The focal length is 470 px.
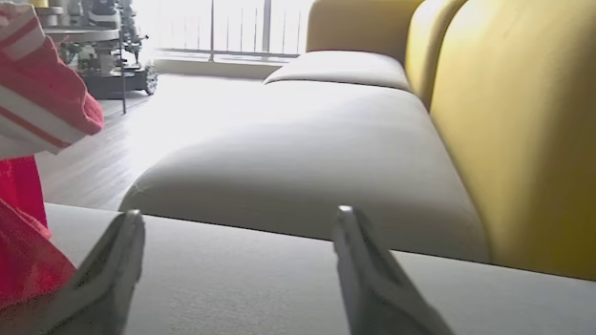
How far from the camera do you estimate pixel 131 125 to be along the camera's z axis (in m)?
2.421

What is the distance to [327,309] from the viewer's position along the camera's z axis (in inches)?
15.08

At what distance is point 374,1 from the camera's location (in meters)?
2.834

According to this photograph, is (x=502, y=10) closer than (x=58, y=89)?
No

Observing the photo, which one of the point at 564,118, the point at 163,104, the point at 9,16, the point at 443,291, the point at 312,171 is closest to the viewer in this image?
the point at 9,16

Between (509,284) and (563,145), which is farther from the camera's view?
(563,145)

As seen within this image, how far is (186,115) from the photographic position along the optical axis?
8.879 ft

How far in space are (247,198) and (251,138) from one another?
22.8 centimetres

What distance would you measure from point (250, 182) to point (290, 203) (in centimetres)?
7.4

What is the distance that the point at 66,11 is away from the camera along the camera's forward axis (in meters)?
3.063

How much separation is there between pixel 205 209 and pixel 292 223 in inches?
5.32

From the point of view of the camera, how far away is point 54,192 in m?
1.540

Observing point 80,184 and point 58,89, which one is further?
point 80,184

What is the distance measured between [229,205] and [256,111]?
0.494m

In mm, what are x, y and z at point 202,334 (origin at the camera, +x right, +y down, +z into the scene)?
(-70, 124, 339)

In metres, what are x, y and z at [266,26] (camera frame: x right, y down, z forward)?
(-0.271, -1.214, 4.099)

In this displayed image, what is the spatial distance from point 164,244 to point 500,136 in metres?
0.556

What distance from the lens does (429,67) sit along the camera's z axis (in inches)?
69.50

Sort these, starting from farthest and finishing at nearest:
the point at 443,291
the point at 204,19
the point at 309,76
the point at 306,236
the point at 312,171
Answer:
the point at 204,19 → the point at 309,76 → the point at 312,171 → the point at 306,236 → the point at 443,291

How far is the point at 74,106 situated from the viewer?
9.04 inches

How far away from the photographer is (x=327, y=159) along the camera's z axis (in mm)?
830

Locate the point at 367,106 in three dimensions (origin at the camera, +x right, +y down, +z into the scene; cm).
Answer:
(17.7, -15.8, 127.2)

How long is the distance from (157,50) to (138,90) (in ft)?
4.239
